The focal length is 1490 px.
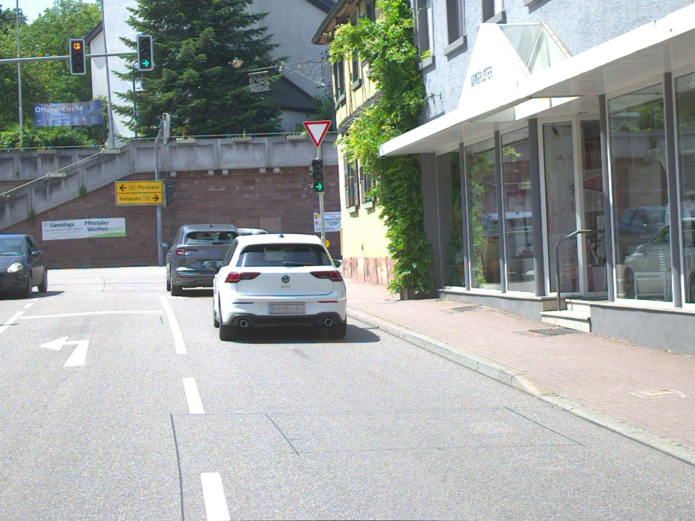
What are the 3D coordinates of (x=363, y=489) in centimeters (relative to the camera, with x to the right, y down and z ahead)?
(10, 136, 887)

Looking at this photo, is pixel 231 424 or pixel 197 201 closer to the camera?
pixel 231 424

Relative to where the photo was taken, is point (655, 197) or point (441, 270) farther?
point (441, 270)

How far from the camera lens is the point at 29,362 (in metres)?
17.9

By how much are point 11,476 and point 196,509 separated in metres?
1.68

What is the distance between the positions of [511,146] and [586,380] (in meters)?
8.77

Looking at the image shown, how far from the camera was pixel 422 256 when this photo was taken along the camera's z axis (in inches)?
1044

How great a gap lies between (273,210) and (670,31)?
170 ft

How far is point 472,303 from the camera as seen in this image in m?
23.9

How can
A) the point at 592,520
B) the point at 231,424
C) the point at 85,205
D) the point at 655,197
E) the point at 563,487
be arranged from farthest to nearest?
the point at 85,205 → the point at 655,197 → the point at 231,424 → the point at 563,487 → the point at 592,520

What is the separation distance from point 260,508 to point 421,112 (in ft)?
61.3

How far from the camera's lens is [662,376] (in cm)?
1375

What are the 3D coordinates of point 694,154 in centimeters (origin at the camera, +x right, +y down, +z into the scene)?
(354, -108, 1523)

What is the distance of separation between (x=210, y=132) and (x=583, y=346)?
177 ft

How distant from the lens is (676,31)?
41.4ft

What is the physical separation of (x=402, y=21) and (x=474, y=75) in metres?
3.56

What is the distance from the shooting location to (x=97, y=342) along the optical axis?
20140 millimetres

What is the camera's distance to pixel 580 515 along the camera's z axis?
8.08 m

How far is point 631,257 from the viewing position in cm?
1727

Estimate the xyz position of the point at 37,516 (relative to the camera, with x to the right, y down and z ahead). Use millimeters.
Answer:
(-1680, 1375, 8054)

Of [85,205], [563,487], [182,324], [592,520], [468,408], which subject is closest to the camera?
[592,520]

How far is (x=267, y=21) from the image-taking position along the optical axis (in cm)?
7236

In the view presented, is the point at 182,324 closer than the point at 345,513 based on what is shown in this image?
No
